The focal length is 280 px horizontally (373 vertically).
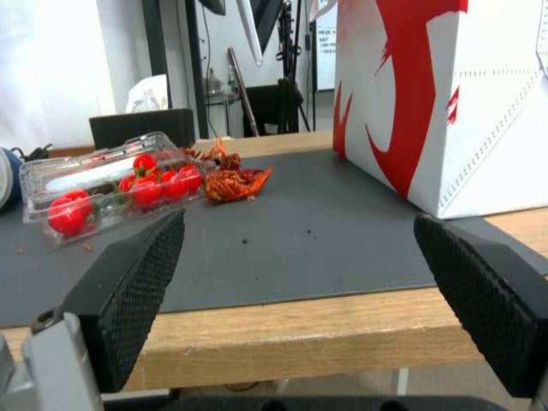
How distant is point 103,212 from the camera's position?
12.00 inches

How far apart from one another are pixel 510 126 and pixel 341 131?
0.240 m

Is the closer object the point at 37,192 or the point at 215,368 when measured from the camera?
the point at 215,368

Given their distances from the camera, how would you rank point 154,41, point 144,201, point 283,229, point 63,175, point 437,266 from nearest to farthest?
point 437,266 → point 283,229 → point 144,201 → point 63,175 → point 154,41

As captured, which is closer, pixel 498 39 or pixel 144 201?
pixel 498 39

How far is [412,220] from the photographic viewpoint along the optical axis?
0.267 m

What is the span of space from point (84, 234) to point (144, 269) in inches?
10.47

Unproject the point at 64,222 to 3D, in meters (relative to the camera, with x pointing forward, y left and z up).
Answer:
(0.285, 0.218, -0.013)

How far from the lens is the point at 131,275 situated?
0.266ft

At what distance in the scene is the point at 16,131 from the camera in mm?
789

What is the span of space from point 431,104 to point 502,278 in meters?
0.205

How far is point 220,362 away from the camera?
0.534ft

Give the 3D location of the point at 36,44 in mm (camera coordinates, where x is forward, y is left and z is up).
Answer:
(733, 635, 322)

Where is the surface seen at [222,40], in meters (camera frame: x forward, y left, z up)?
(2.654, 0.506, 1.196)

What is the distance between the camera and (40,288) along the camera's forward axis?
0.734 feet

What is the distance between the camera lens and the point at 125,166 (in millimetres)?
438

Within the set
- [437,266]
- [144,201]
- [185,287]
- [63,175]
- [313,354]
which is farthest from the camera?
[63,175]

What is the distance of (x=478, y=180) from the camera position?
0.251 m

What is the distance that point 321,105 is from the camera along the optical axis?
2.723 m

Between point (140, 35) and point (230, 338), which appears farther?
point (140, 35)

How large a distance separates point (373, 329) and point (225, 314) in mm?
92

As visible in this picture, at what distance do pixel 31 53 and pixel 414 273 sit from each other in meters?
0.989

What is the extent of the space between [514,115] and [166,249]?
298mm
